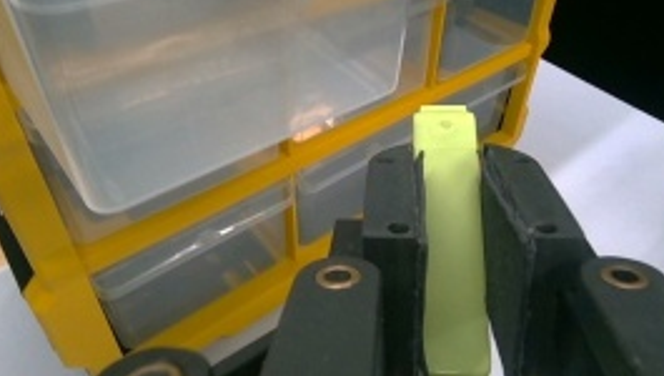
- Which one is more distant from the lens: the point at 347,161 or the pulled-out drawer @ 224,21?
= point at 347,161
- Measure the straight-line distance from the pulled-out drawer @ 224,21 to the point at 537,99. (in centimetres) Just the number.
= 51.4
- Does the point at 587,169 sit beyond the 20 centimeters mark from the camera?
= yes
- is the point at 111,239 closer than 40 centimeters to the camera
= yes
